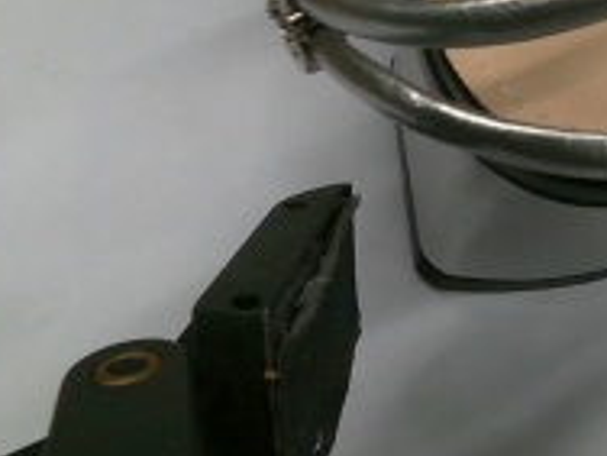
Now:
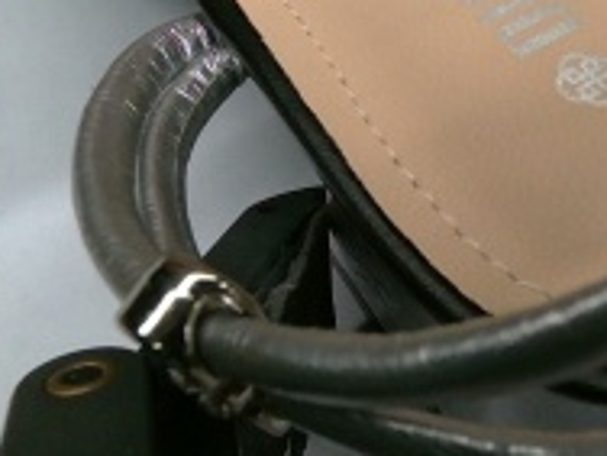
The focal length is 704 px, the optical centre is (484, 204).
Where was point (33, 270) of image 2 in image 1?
hidden
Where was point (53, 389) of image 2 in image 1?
on the gripper
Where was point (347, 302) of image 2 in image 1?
out of view
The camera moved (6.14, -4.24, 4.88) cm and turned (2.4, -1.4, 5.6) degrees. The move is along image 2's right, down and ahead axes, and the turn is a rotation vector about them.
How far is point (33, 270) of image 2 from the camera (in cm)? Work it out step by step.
In image 1: hidden, so can't triangulate
Estimated depth: about 11.4 cm
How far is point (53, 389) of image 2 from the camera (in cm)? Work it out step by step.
In image 1: it moves with the camera, so can't triangulate
Estimated depth: about 6.3 cm
